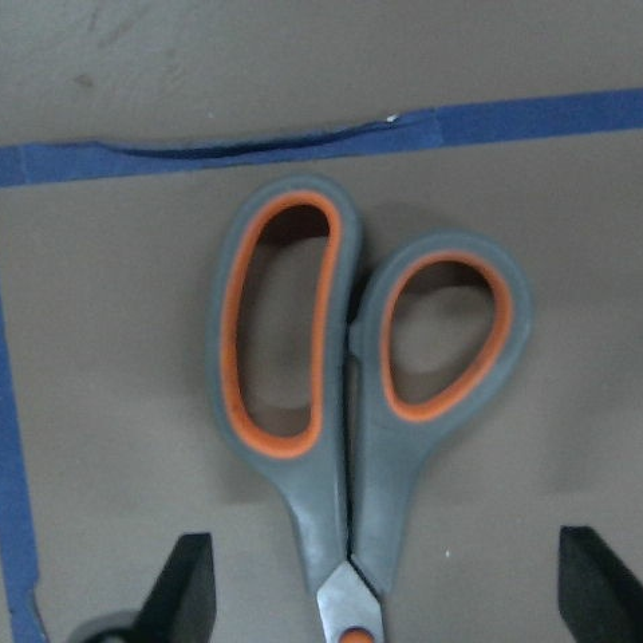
The straight-line distance between the gripper tips and the handles near <367, 415> is 0.036 m.
